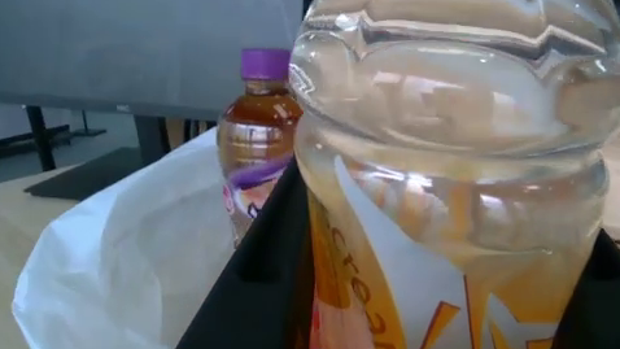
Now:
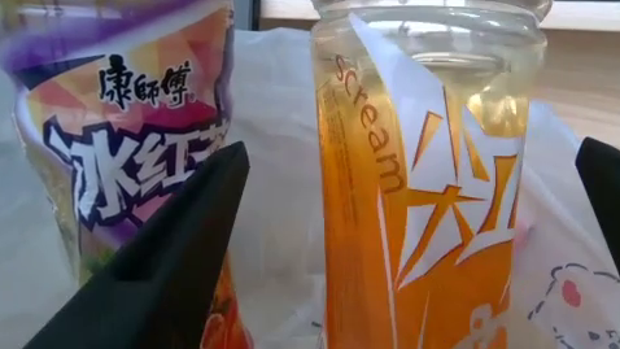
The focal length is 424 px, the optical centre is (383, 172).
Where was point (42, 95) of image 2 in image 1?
[247, 194]
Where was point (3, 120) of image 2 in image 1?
[187, 185]
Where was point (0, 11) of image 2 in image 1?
[230, 158]
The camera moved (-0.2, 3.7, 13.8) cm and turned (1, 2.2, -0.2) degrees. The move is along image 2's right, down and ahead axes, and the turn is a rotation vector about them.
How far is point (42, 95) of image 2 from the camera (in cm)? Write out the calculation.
Same point in image 1: (247, 194)
Lens distortion: small
Without the rotation = (247, 194) rotated by (-1, -2.2, 0.2) degrees = (229, 201)
Shift in x = 229 - 42 = 187 px
Pixels from centre = 229 - 383 = -154 px
Depth = (focal length · move right - pixels from centre · move ahead) / shift = (424 · (-0.2) - (-154) · 13.8) / 187 = (-84.8 - (-2125.2)) / 187 = 2040.4 / 187 = 10.9 cm
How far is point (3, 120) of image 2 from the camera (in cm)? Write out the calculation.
Same point in image 1: (187, 185)
Lens distortion: small
Without the rotation = (187, 185) rotated by (-1, -2.2, 0.2) degrees = (167, 192)
Shift in x = 167 - 3 = 164 px
Pixels from centre = 167 - 383 = -216 px
Depth = (focal length · move right - pixels from centre · move ahead) / shift = (424 · (-0.2) - (-216) · 13.8) / 164 = (-84.8 - (-2980.8)) / 164 = 2896 / 164 = 17.7 cm
